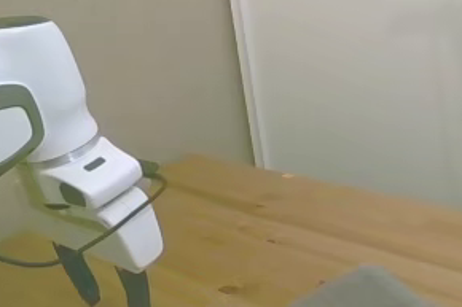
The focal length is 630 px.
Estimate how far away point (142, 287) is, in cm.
66.5
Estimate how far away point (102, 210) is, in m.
0.585
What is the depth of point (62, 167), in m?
0.598
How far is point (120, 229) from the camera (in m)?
0.586
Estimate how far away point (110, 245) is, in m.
0.618
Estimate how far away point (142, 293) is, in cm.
66.7
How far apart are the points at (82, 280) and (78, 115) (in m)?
0.226
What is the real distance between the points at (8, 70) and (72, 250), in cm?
25.2
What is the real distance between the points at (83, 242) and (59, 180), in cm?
9.5
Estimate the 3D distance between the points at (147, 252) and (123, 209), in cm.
5.1
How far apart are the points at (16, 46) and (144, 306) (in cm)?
31.0
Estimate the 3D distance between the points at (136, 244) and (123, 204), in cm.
4.0
